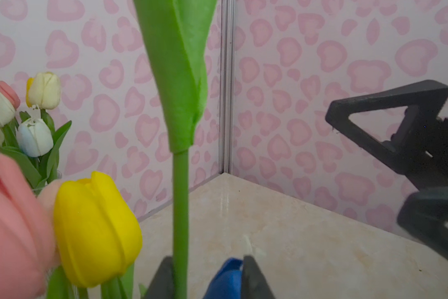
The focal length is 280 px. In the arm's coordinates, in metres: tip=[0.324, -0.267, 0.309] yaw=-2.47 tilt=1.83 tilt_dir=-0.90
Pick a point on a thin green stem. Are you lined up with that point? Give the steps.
Thin green stem: pixel (182, 156)
Spot straight below the gripper: (203, 273)
Offset right in the image ~ -0.006 m
Offset up in the image ~ -0.003 m
Image right, in the arm's axes = (cos(yaw), sin(yaw)) = (cos(-2.47), sin(-2.47)) = (-0.783, -0.622)
Image up, in the arm's axes = (-sin(yaw), cos(yaw)) = (0.622, -0.783)
Move = offset right * image right + offset up * image up = -0.006 * (-0.783, -0.622) + (-0.003) * (0.622, -0.783) = (0.003, 0.006) m
Goal = tip + move = (0.324, -0.267) + (0.003, 0.006) = (0.327, -0.261) m
Distance to move = sqrt(0.003**2 + 0.006**2) = 0.007 m
Lined up (within 0.02 m)? 0.007 < 0.02, so yes
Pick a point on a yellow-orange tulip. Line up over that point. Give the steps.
Yellow-orange tulip: pixel (96, 225)
Spot straight below the gripper: (203, 273)
Offset right in the image ~ -0.045 m
Offset up in the image ~ 0.024 m
Image right, in the arm's axes = (cos(yaw), sin(yaw)) = (cos(-2.47), sin(-2.47)) = (-0.783, -0.622)
Image up, in the arm's axes = (-sin(yaw), cos(yaw)) = (0.622, -0.783)
Move = offset right * image right + offset up * image up = -0.045 * (-0.783, -0.622) + 0.024 * (0.622, -0.783) = (0.050, 0.009) m
Goal = tip + move = (0.324, -0.267) + (0.050, 0.009) = (0.374, -0.258) m
Distance to move = sqrt(0.050**2 + 0.009**2) = 0.051 m
Lined up before moving (within 0.02 m)? 0.051 >= 0.02, so no
